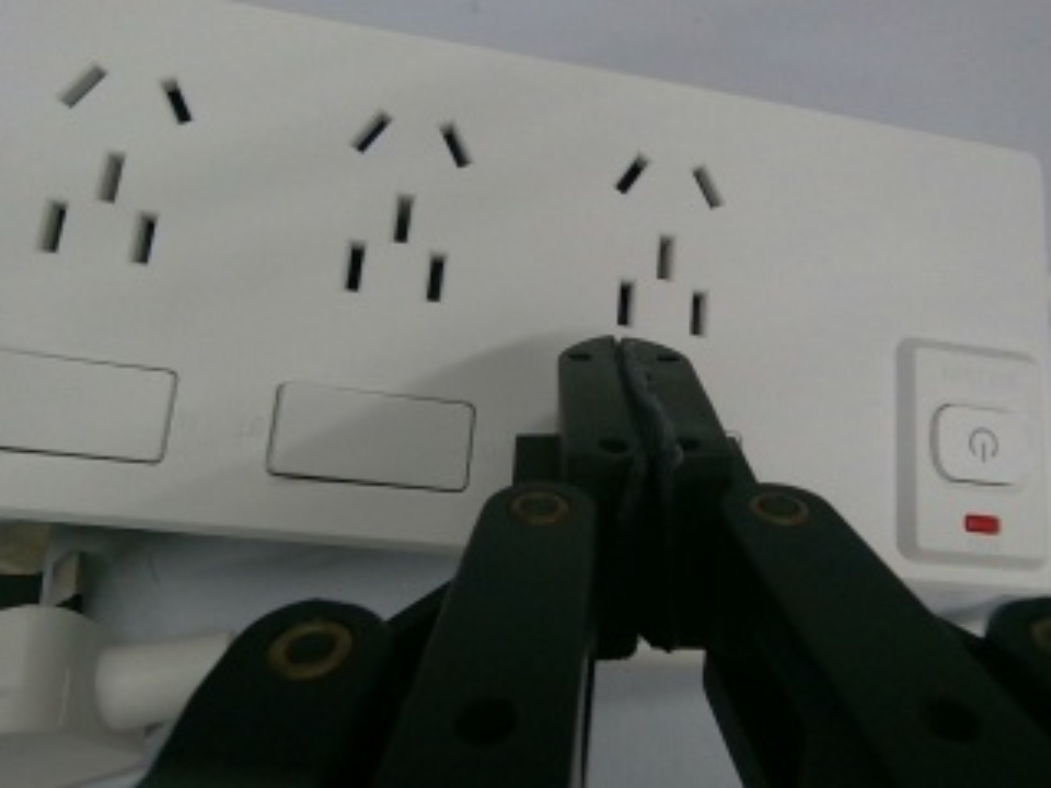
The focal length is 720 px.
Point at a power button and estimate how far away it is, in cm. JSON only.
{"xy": [980, 435], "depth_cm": 12.5}
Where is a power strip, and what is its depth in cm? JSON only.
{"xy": [261, 231], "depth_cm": 11.1}
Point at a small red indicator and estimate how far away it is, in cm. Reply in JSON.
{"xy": [980, 523], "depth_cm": 12.2}
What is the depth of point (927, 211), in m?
0.134
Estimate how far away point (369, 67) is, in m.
0.119
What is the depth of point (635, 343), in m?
0.109
